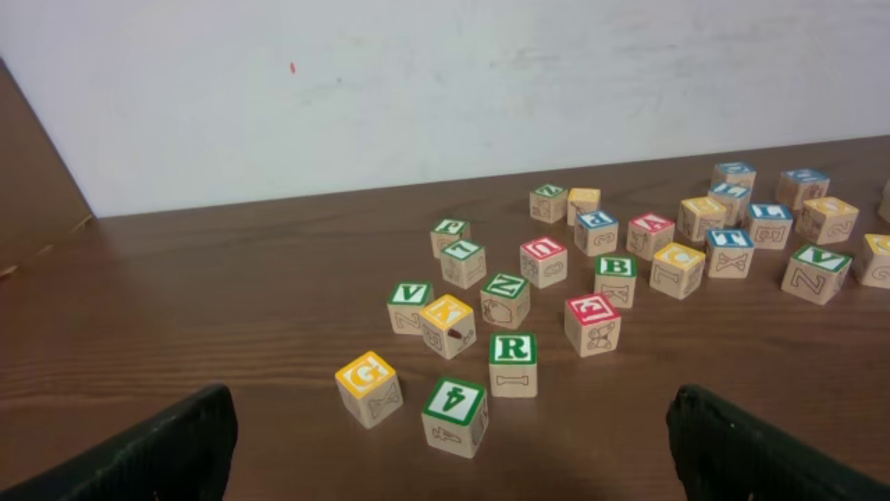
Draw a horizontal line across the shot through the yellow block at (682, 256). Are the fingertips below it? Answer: yes
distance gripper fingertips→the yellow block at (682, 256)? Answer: about 32.2cm
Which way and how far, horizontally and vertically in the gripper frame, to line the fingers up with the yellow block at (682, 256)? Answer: right by 18.5cm / down by 8.9cm
